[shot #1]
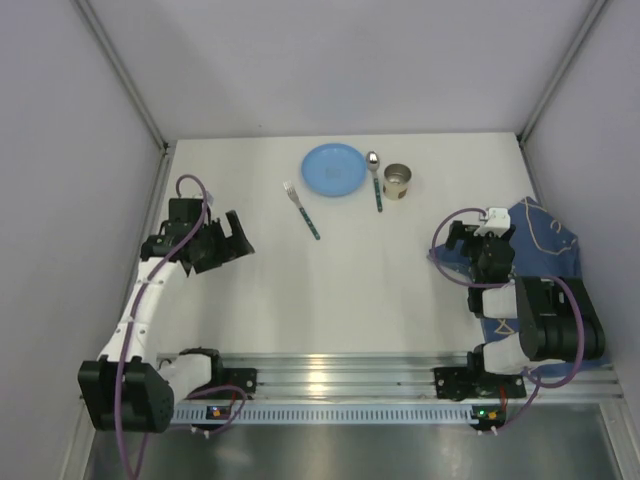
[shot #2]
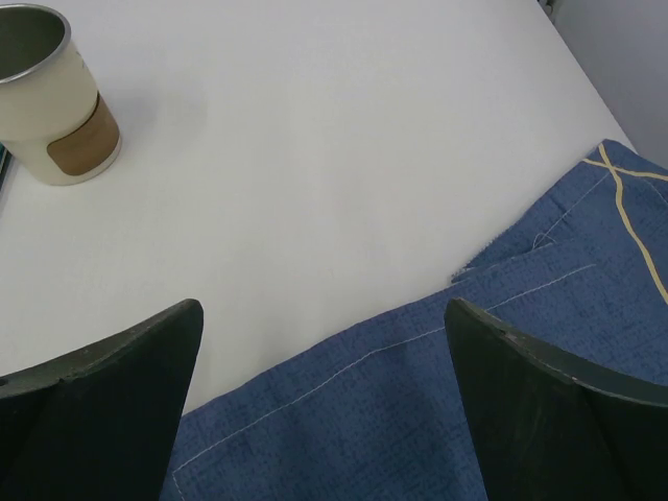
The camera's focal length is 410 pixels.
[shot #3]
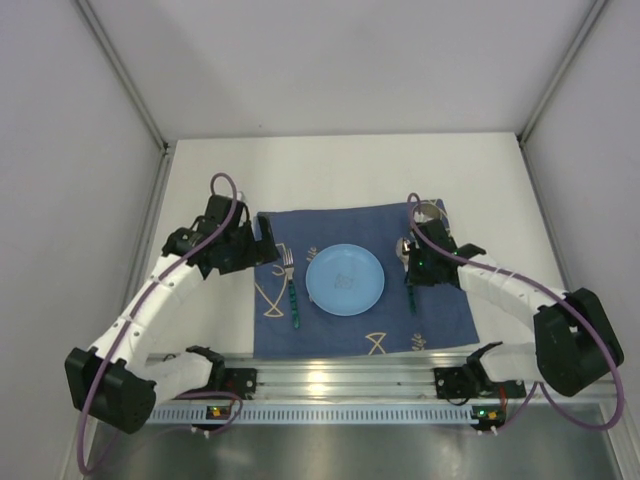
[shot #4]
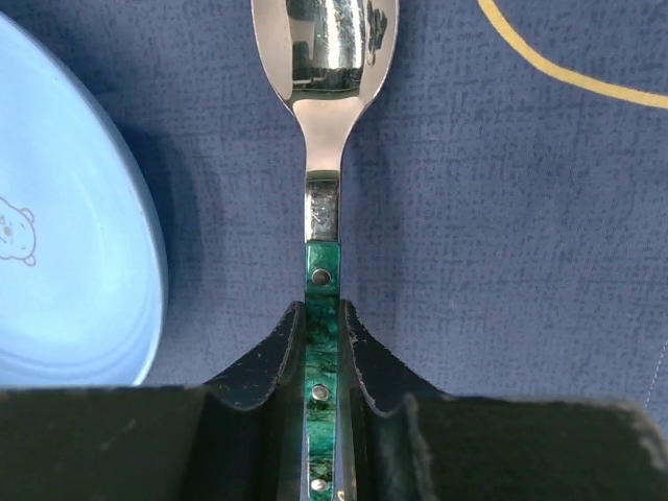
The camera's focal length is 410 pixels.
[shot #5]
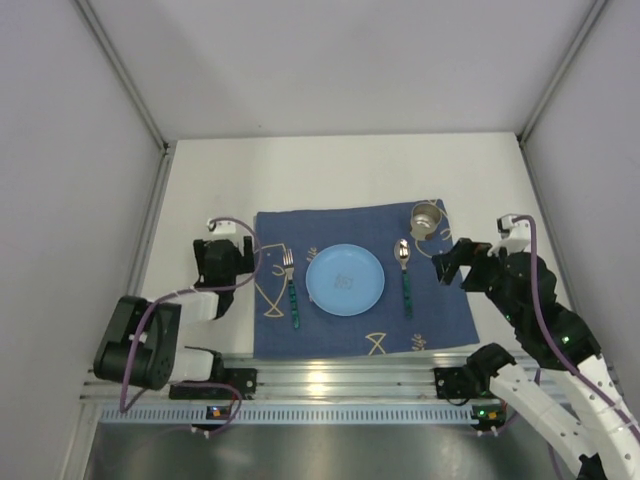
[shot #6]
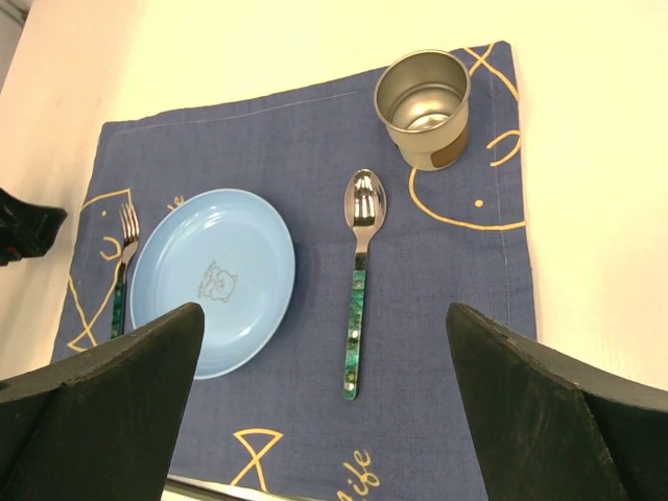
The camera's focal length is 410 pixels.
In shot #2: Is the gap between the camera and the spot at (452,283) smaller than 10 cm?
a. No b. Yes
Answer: a. No
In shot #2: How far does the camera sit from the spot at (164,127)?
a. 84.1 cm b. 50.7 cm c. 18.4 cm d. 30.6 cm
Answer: d. 30.6 cm
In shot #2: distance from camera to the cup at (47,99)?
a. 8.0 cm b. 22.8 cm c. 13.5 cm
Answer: b. 22.8 cm
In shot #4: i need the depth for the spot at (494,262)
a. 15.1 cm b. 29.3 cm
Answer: a. 15.1 cm
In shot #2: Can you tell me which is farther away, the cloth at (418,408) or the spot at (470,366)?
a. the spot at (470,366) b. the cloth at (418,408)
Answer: b. the cloth at (418,408)
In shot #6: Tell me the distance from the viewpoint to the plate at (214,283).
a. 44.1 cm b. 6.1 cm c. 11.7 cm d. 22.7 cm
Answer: a. 44.1 cm
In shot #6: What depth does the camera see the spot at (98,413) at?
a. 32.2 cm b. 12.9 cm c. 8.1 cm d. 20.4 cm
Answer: c. 8.1 cm
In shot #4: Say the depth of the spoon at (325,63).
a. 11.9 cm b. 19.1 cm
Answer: a. 11.9 cm
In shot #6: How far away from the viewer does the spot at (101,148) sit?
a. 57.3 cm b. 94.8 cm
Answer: a. 57.3 cm
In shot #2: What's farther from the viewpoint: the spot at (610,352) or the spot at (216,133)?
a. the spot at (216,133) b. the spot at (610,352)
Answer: a. the spot at (216,133)
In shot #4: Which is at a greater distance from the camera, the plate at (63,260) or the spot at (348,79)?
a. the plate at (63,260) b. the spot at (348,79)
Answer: a. the plate at (63,260)
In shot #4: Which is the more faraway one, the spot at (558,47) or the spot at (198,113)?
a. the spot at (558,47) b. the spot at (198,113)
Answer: b. the spot at (198,113)
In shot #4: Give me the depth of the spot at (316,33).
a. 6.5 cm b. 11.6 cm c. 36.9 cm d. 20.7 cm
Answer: b. 11.6 cm
